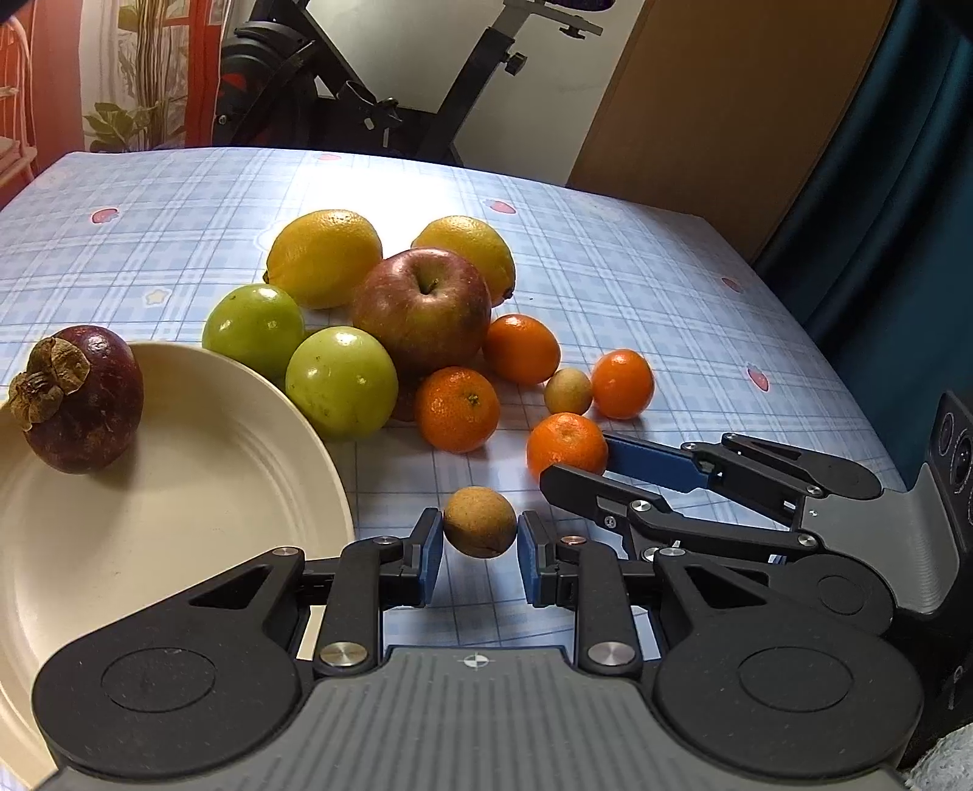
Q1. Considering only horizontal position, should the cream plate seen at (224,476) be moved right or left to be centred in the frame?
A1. right

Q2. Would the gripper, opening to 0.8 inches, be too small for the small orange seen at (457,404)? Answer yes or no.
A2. yes

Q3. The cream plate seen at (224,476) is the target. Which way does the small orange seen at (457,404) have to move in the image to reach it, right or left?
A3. left

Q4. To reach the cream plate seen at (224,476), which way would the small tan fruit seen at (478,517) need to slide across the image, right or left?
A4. left

